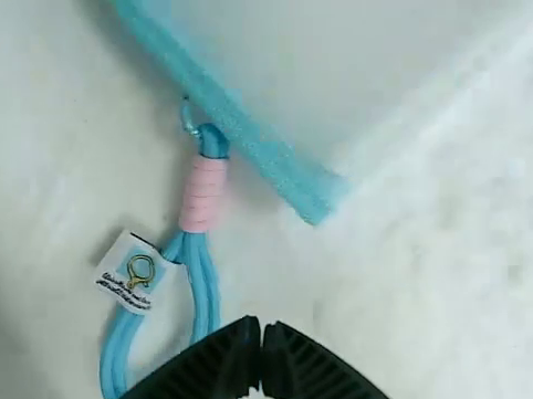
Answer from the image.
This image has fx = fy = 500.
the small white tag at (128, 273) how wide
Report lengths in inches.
1.0 inches
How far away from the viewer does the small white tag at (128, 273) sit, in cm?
21.0 centimetres
